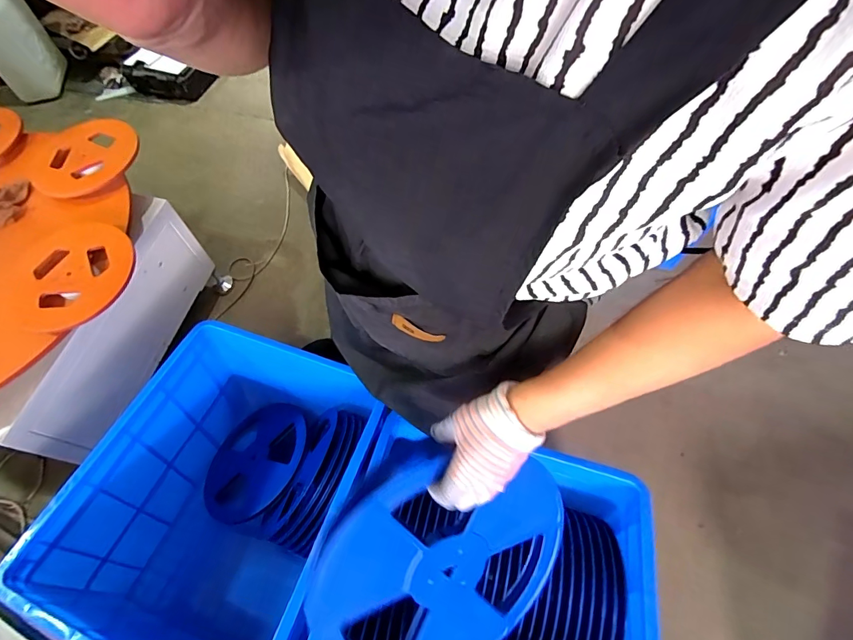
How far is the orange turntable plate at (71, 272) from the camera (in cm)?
89.6
